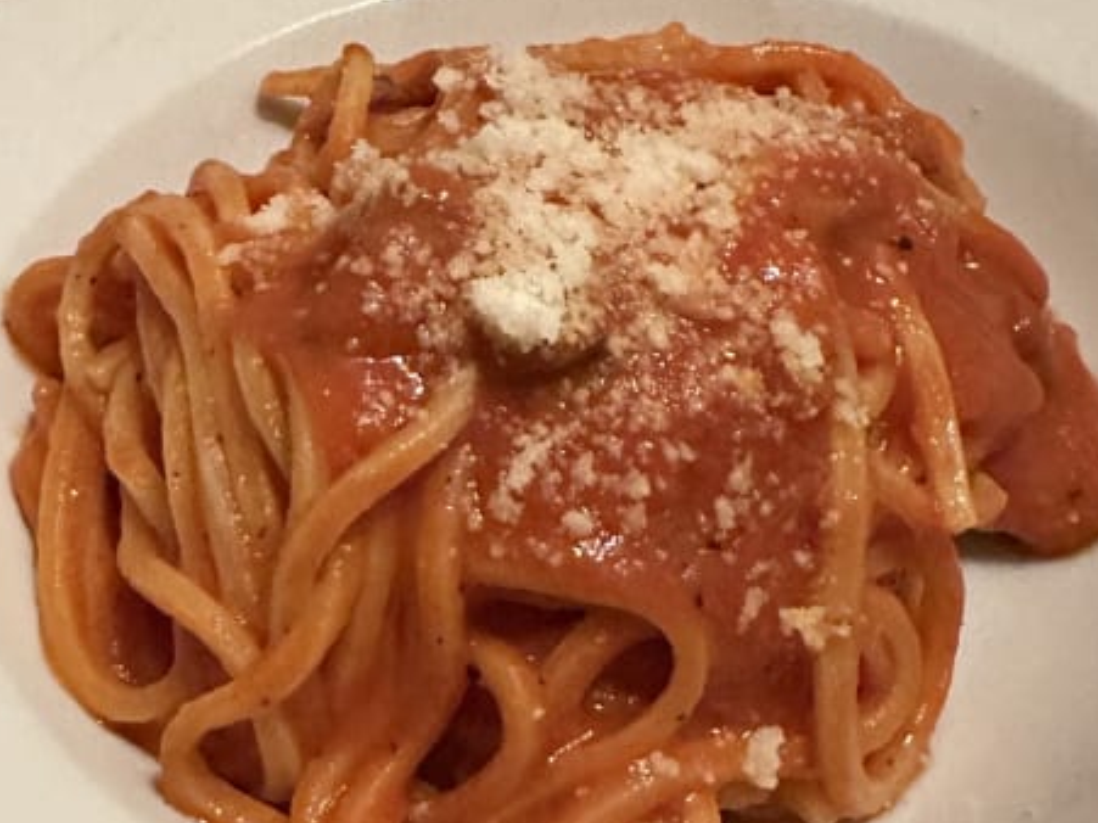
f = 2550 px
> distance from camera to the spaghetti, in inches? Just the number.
11.5
